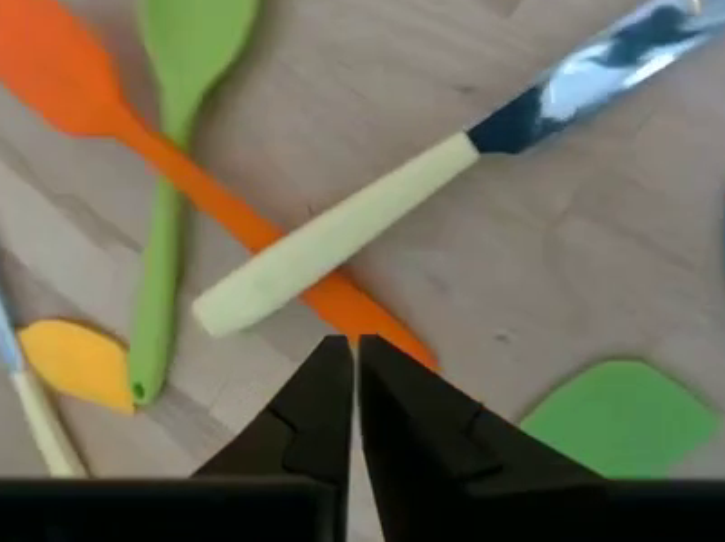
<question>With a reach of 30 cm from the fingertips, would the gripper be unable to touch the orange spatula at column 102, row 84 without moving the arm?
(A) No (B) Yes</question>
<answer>A</answer>
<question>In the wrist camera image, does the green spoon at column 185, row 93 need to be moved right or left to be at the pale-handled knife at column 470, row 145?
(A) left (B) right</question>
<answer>B</answer>
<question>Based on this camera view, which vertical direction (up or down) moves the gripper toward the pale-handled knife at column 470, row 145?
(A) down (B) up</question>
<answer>B</answer>
